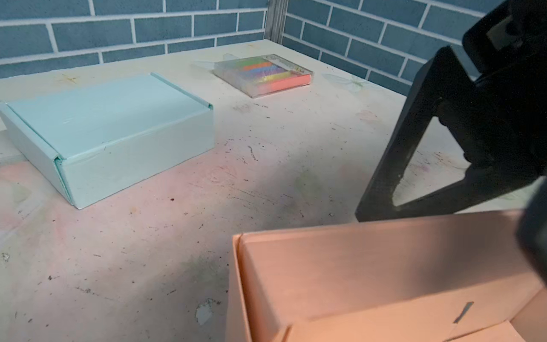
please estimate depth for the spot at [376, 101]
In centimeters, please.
53.3 centimeters, roughly.
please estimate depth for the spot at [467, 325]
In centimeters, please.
18.3 centimeters, roughly.
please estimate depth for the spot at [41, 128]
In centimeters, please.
22.4 centimeters, roughly.
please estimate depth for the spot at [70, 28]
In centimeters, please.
43.7 centimeters, roughly.
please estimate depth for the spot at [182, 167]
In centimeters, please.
28.5 centimeters, roughly.
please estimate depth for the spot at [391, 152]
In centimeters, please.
12.8 centimeters, roughly.
